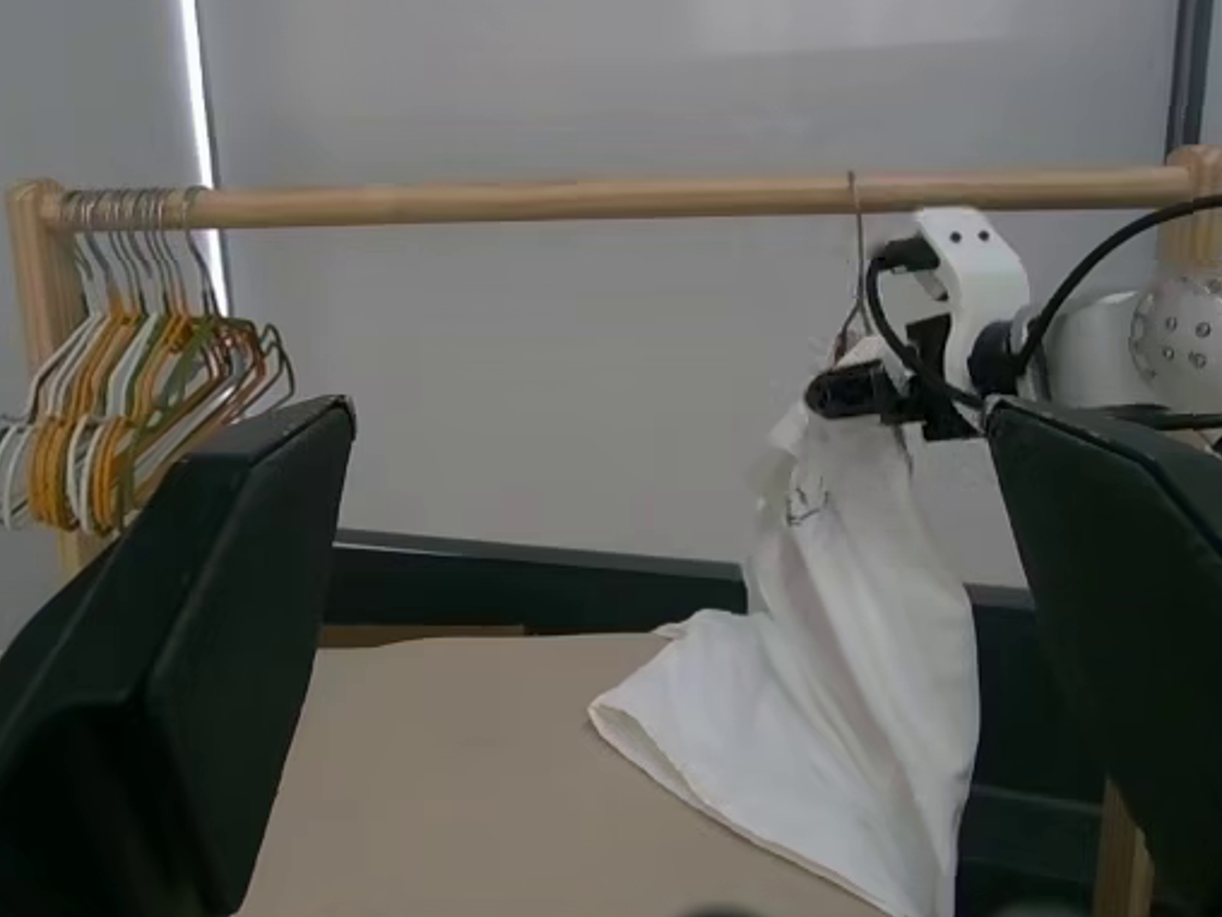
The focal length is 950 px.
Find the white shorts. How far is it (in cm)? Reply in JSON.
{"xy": [852, 593], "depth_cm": 53.4}
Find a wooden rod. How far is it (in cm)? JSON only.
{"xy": [602, 196], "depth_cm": 66.1}
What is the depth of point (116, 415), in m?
0.611
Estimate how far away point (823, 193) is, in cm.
62.3
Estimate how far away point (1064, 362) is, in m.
0.388
